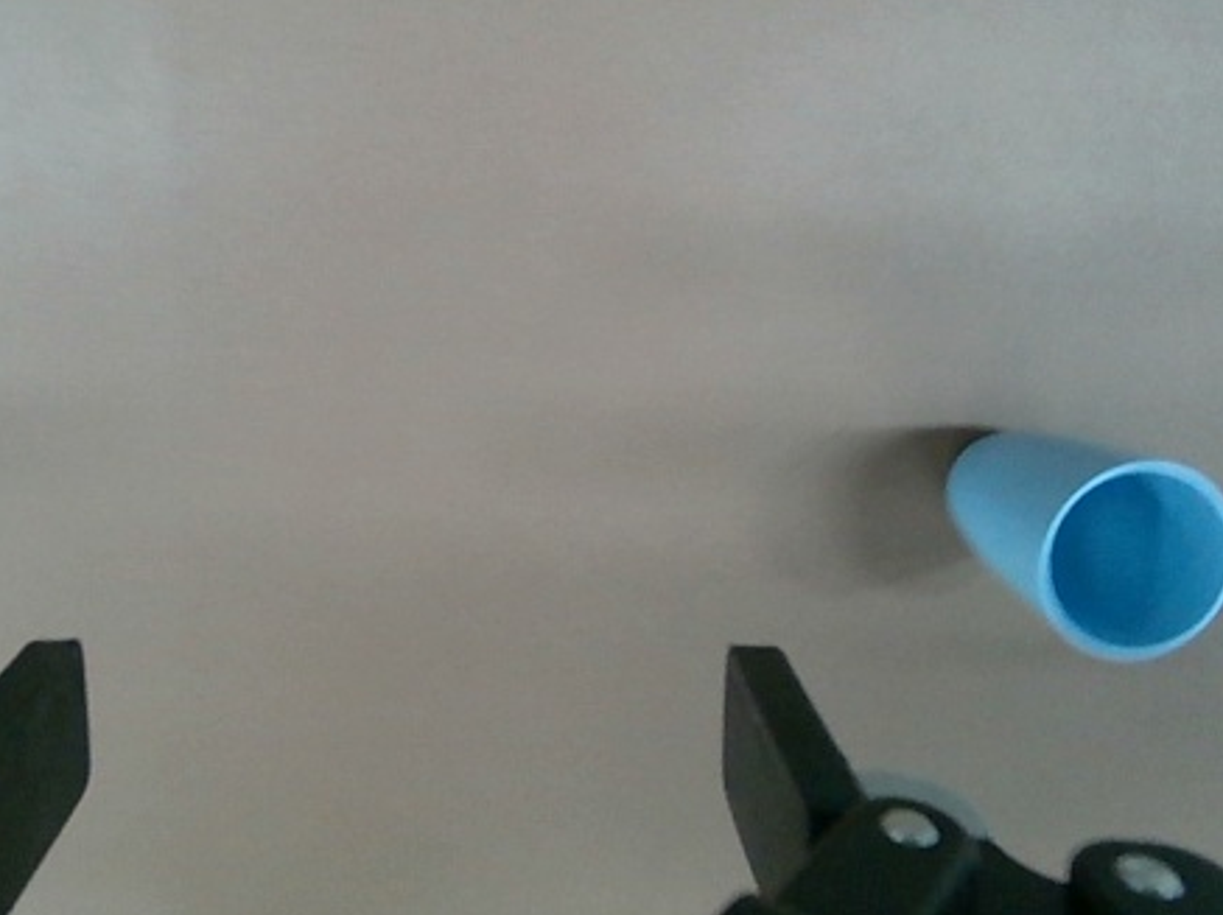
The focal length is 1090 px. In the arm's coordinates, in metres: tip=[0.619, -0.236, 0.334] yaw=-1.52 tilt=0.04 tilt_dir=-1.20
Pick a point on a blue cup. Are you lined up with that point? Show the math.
Blue cup: at (1120, 547)
Going straight down, the gripper lands at: (422, 382)
Offset right in the picture ≈ 0.303 m
Offset up in the picture ≈ -0.073 m
Picture right, in the arm's axes = (cos(yaw), sin(yaw)) = (cos(-1.52), sin(-1.52)) = (0.051, -0.999)
Picture up, in the arm's axes = (-sin(yaw), cos(yaw)) = (0.999, 0.051)
Move = offset right · picture right + offset up · picture up = 0.303 · (0.051, -0.999) + (-0.073) · (0.999, 0.051) = (-0.057, -0.306) m
Goal = tip + move = (0.619, -0.236) + (-0.057, -0.306) = (0.562, -0.542) m
Length of the move = √((-0.057)² + (-0.306)²) = 0.311 m
Lined up (within 0.02 m)? 0.311 ≥ 0.02, so no
